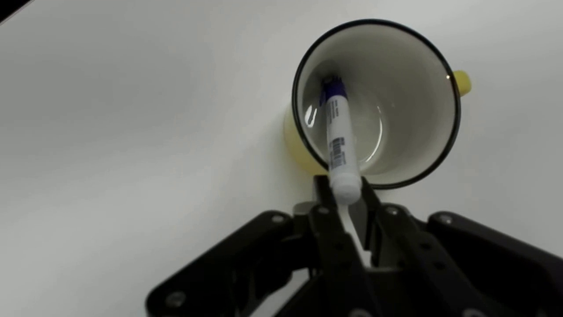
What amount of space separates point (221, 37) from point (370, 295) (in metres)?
0.235

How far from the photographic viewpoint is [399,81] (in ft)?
0.713

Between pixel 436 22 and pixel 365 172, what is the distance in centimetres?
15.4

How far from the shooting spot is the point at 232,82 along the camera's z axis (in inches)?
10.11

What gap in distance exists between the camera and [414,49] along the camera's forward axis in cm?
19.0

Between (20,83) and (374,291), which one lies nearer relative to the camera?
(374,291)

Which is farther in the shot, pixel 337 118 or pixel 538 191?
pixel 538 191

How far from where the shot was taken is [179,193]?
0.244 meters

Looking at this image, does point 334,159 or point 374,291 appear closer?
point 374,291

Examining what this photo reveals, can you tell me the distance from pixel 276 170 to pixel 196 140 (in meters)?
0.066

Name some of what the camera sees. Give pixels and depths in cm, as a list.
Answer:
- marker (341, 136): 17.3 cm

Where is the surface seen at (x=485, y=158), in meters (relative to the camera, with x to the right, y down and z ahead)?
(0.174, -0.001, 0.278)

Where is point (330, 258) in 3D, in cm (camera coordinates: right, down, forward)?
(1.3, 2.8, 9.2)

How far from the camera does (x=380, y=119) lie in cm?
25.6

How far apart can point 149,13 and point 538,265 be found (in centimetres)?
28.0

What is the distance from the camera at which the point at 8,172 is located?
0.231m

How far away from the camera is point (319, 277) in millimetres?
90

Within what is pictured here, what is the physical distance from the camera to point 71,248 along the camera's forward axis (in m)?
0.232
